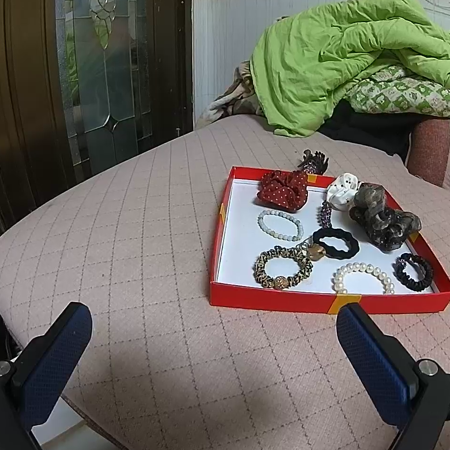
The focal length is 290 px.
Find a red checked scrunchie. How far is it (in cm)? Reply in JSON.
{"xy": [284, 189], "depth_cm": 38.9}
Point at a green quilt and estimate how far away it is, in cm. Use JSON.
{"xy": [313, 58], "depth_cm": 65.6}
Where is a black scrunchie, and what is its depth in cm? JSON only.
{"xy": [416, 285], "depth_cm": 26.5}
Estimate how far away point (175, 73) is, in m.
1.043
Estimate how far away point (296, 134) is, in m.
0.680
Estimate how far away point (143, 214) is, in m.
0.388
